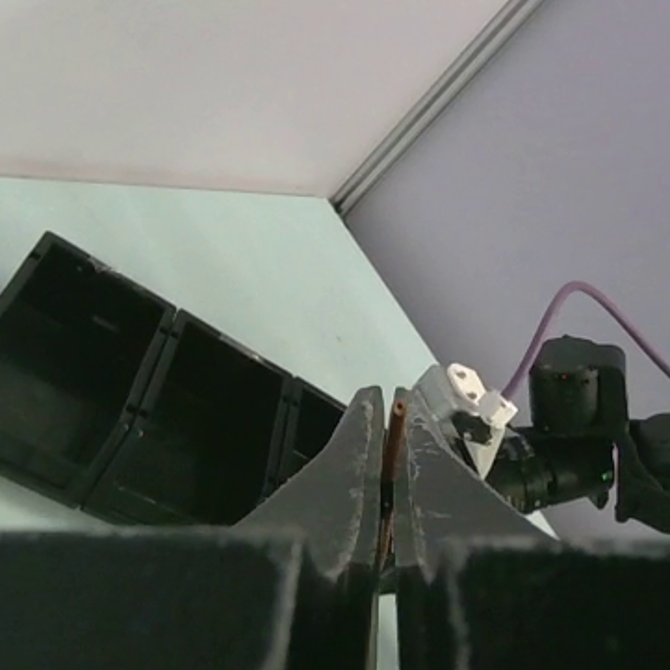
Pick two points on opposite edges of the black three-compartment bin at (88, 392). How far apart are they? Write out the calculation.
Actual size ≈ 17.8 cm
Edges: (74, 505), (186, 314)
Apparent size = √((186 − 74)² + (505 − 314)²) = 221 px
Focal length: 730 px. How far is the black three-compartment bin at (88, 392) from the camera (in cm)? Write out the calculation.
Depth = focal length × actual size / apparent size = 730 × 17.8 / 221 = 58.8 cm
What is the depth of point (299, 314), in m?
0.872
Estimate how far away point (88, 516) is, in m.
0.532
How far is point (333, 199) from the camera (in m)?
1.150
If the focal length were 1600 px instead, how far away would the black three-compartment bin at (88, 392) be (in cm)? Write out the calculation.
Depth = focal length × actual size / apparent size = 1600 × 17.8 / 221 = 128.9 cm
